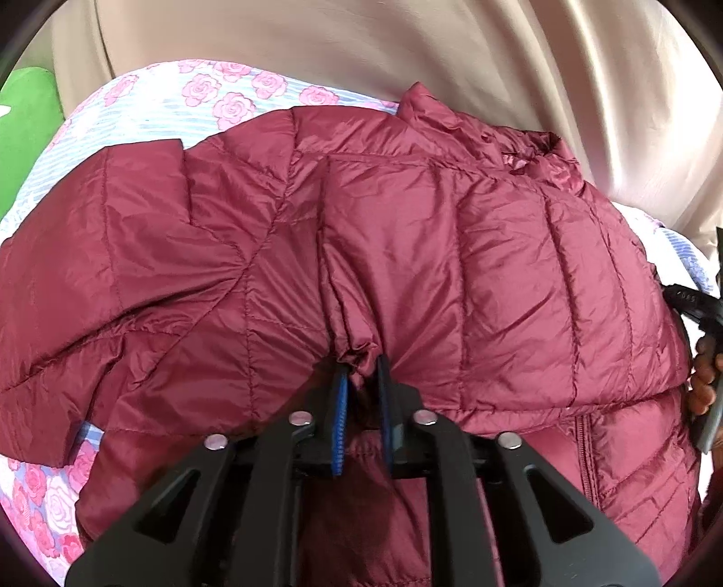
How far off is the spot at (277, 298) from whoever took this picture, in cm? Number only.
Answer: 13.3
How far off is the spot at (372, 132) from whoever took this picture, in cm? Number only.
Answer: 16.8
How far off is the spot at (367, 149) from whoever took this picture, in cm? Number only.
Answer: 16.5
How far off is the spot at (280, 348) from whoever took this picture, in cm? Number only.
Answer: 12.9
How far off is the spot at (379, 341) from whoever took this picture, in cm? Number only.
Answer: 12.8
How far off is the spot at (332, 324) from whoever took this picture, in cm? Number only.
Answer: 12.6
